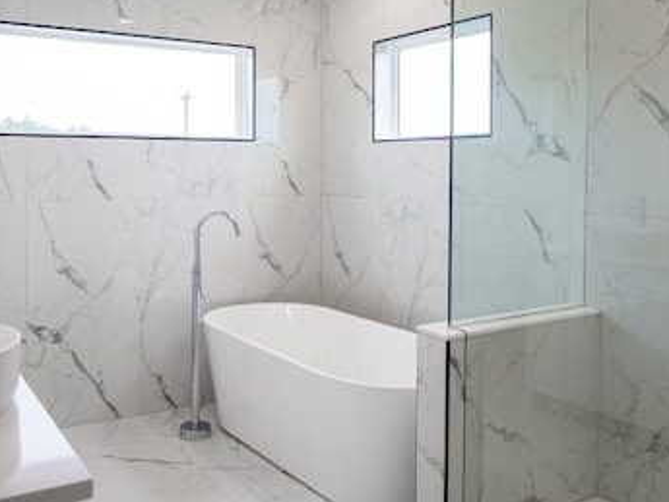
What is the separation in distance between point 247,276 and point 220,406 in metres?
0.83

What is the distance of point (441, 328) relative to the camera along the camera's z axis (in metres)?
2.64

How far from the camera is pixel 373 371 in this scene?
3.87 m

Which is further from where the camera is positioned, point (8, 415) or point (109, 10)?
point (109, 10)

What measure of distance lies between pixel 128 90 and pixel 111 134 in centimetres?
30

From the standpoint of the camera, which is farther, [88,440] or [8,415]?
[88,440]

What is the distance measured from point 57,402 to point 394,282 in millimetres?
1924

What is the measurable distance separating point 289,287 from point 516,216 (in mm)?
1976

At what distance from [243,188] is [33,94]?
130 cm

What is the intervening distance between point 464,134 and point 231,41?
6.38 ft

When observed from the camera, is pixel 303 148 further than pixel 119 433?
Yes

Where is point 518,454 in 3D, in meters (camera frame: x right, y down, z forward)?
(0.67, 0.74, 2.75)

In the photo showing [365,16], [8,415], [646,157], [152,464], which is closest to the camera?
[8,415]

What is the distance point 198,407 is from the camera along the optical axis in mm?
3951

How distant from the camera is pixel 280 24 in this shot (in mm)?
4259

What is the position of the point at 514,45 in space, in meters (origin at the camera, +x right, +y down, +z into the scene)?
(0.70, -0.80, 2.77)

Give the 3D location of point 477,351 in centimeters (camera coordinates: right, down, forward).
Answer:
(50, 35, 263)

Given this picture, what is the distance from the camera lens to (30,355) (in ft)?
11.8

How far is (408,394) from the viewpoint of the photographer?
283 cm

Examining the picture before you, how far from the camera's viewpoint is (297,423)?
323 centimetres

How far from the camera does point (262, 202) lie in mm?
4308

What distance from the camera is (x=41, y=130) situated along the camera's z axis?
11.8ft

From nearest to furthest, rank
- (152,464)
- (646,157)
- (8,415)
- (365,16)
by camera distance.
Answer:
(8,415), (646,157), (152,464), (365,16)
